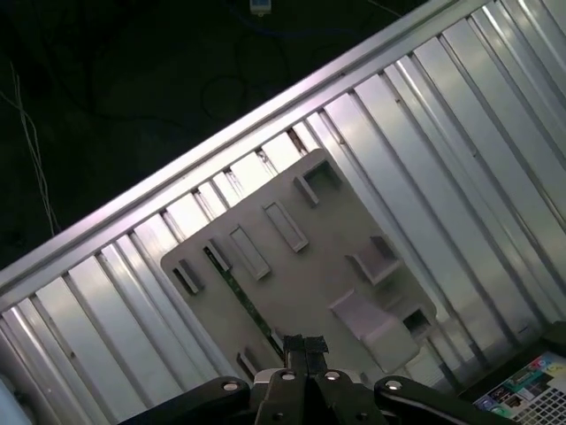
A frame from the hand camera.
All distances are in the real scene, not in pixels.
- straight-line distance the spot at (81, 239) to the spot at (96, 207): 36.3 inches.
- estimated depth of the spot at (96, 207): 46.6 inches.
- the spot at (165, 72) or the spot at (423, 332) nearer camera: The spot at (423, 332).
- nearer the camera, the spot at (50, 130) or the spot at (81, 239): The spot at (81, 239).
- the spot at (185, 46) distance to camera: 47.7 inches.
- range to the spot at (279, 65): 48.2 inches.
